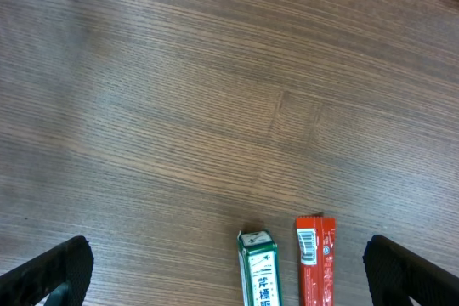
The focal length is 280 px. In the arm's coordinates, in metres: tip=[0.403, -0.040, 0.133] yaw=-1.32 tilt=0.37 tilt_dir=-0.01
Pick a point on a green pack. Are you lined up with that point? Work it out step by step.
Green pack: pixel (257, 246)
Where the gripper would land: (212, 176)
Offset right in the picture ≈ 0.036 m
Offset up in the picture ≈ -0.054 m
Picture right, in the arm's axes = (cos(yaw), sin(yaw)) = (cos(-1.32), sin(-1.32)) = (0.248, -0.969)
Picture up, in the arm's axes = (-sin(yaw), cos(yaw)) = (0.969, 0.248)
Move = offset right · picture right + offset up · picture up = 0.036 · (0.248, -0.969) + (-0.054) · (0.969, 0.248) = (-0.043, -0.048) m
Goal = tip + move = (0.403, -0.040) + (-0.043, -0.048) = (0.360, -0.088) m
Length of the move = √((-0.043)² + (-0.048)²) = 0.064 m
Lined up (within 0.02 m)? 0.064 ≥ 0.02, so no
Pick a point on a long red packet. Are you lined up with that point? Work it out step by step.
Long red packet: pixel (315, 228)
Where the gripper would land: (212, 176)
Offset right in the picture ≈ 0.092 m
Offset up in the picture ≈ -0.047 m
Picture right, in the arm's axes = (cos(yaw), sin(yaw)) = (cos(-1.32), sin(-1.32)) = (0.248, -0.969)
Picture up, in the arm's axes = (-sin(yaw), cos(yaw)) = (0.969, 0.248)
Move = offset right · picture right + offset up · picture up = 0.092 · (0.248, -0.969) + (-0.047) · (0.969, 0.248) = (-0.023, -0.101) m
Goal = tip + move = (0.403, -0.040) + (-0.023, -0.101) = (0.380, -0.141) m
Length of the move = √((-0.023)² + (-0.101)²) = 0.104 m
Lined up (within 0.02 m)? 0.104 ≥ 0.02, so no
